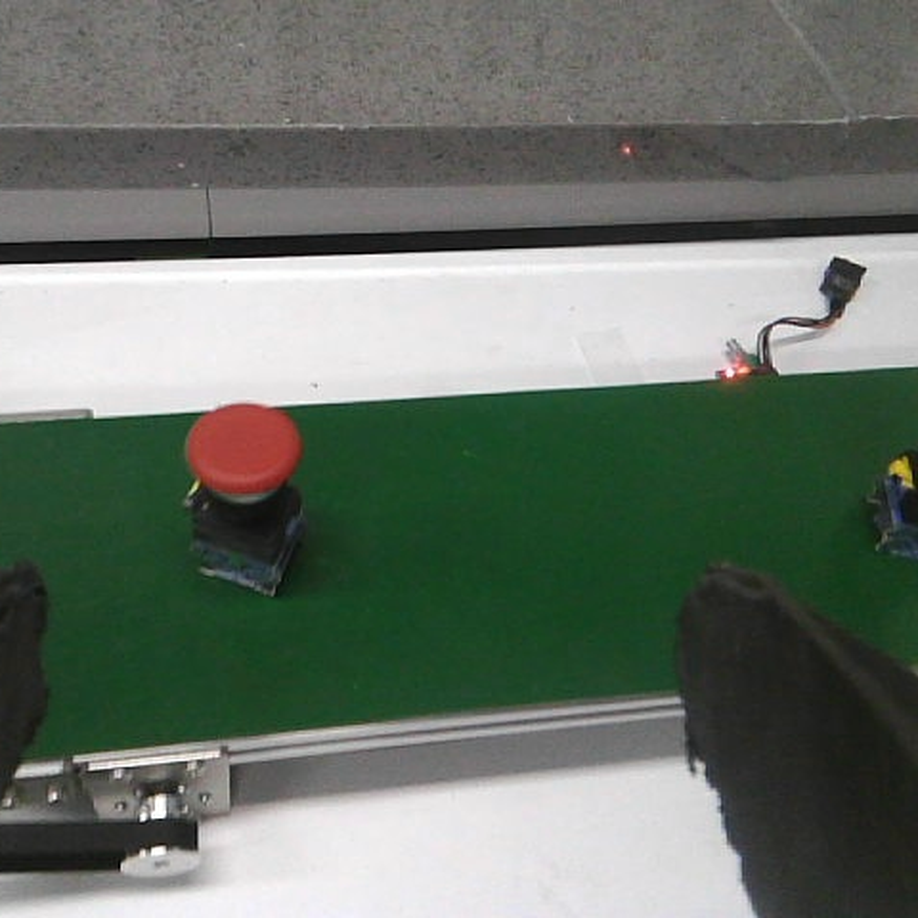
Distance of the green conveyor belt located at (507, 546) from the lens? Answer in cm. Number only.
38.6

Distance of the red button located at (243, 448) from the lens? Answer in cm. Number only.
32.7

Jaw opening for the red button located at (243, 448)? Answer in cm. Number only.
4.0

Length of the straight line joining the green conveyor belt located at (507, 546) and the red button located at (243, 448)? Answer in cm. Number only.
12.4

